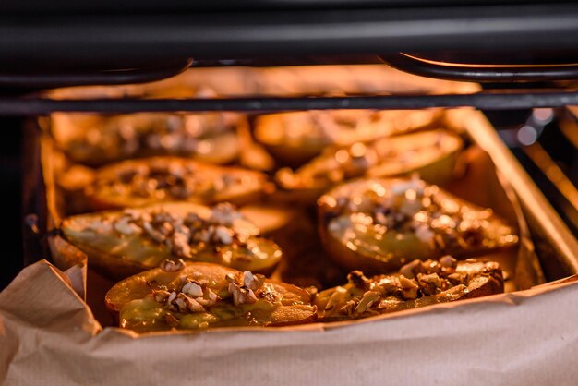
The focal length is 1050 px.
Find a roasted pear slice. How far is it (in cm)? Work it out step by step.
Position in the image: (169, 237)
Edges: (64, 235), (278, 247)
Span in pixels = sqrt((278 - 64)^2 + (247 - 235)^2) = 214 px
Real span: about 9.0 cm
Depth = focal length * real span / span in pixels = 1050 * 9.0 / 214 = 44.2 cm
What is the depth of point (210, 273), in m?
0.403
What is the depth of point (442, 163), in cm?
52.1
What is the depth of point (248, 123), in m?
0.601
